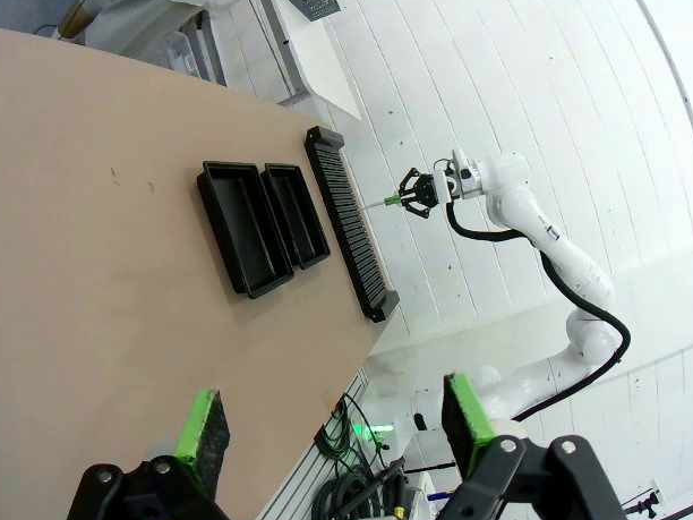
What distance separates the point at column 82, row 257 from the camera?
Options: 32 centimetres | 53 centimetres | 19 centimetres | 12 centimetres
32 centimetres
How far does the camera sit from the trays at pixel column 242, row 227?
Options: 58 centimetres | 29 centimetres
58 centimetres
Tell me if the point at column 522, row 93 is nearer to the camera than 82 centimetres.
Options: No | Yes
No
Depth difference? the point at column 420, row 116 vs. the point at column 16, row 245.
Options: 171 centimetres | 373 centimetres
171 centimetres
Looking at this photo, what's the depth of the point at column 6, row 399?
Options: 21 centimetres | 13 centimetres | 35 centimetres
21 centimetres
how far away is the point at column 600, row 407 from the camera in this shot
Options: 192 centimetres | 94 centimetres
192 centimetres
